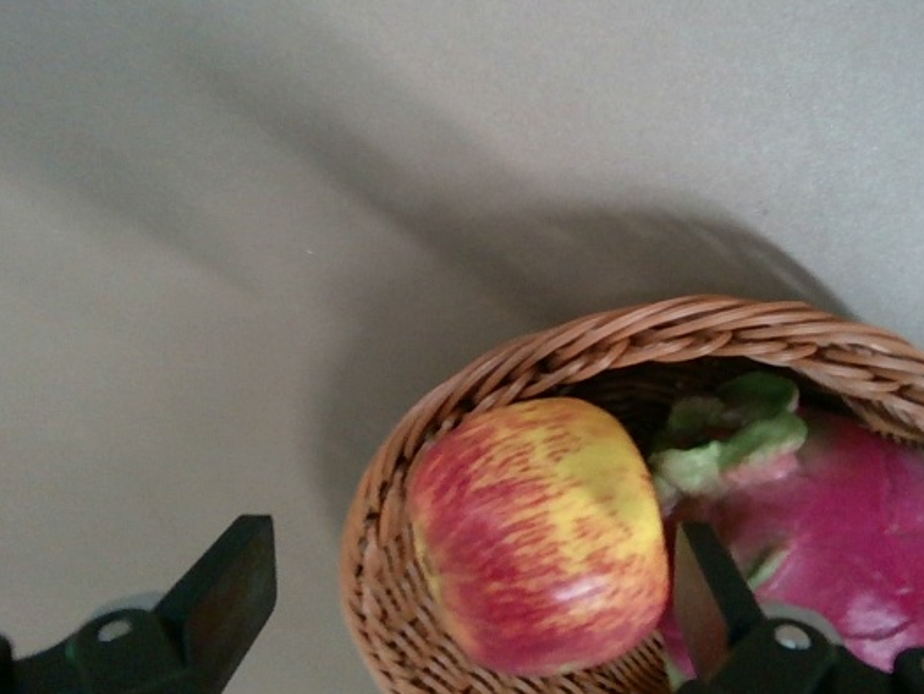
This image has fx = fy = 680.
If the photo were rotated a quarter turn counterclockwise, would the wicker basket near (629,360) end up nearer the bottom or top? top
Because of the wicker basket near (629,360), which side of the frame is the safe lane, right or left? left
